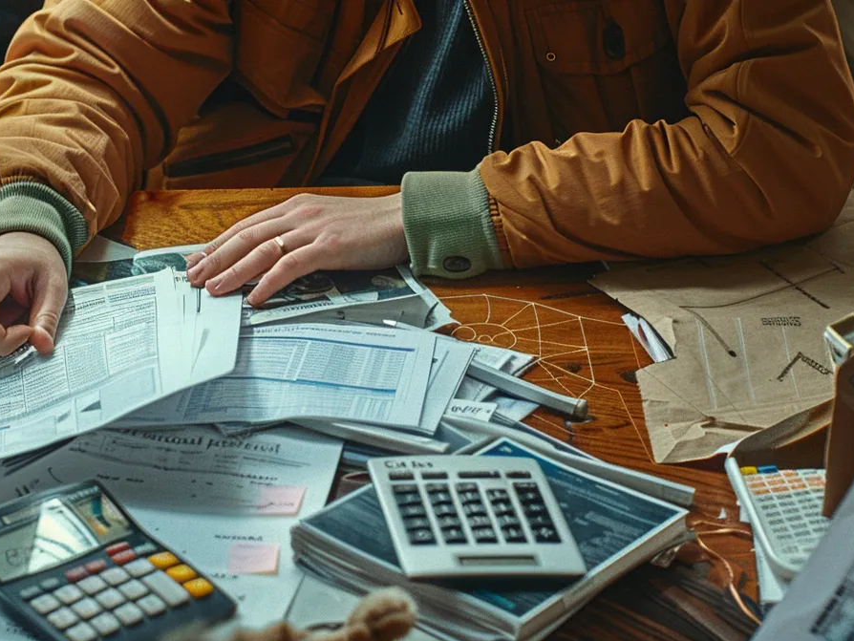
[request] Give the depth of the calculator at (474, 518) relative to the camera. [centimetres]
[reply] 104.3 cm
